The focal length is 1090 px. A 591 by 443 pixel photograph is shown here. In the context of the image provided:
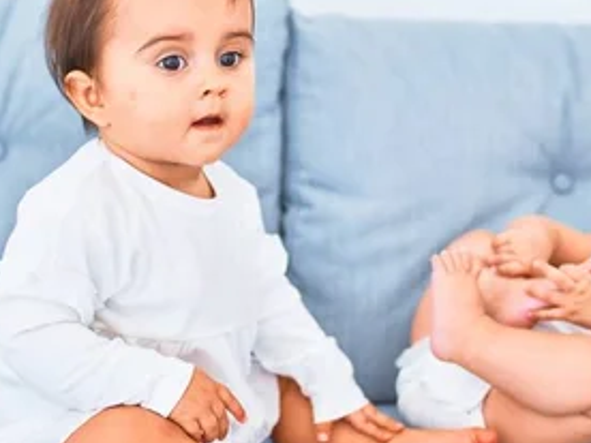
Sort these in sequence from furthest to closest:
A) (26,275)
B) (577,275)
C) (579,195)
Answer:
(579,195), (577,275), (26,275)

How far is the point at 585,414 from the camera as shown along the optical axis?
48.5 inches

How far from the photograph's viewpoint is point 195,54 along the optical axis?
1130mm

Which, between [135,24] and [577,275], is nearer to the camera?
[135,24]

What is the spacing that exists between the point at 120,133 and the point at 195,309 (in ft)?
0.71

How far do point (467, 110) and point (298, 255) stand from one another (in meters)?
0.31

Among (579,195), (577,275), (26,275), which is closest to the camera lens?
(26,275)

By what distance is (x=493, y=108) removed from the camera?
1.52m

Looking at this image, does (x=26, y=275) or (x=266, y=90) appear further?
(x=266, y=90)

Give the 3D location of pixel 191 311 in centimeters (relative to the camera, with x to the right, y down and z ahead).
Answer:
(-12, 10, 123)

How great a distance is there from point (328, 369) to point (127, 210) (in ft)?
1.10

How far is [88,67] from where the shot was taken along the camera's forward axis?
1.15m

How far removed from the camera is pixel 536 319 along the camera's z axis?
1.33 m

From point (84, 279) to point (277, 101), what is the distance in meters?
0.49

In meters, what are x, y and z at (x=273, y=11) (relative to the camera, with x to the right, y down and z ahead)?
(-0.03, -0.30, 1.53)

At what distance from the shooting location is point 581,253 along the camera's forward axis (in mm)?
1462

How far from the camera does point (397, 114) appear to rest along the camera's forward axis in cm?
149

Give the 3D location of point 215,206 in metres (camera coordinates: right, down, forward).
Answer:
(-0.09, -0.02, 1.24)

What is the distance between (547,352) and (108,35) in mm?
603

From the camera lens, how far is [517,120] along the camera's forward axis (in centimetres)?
152

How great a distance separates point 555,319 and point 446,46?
1.45ft

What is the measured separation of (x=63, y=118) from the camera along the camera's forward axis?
4.80 feet
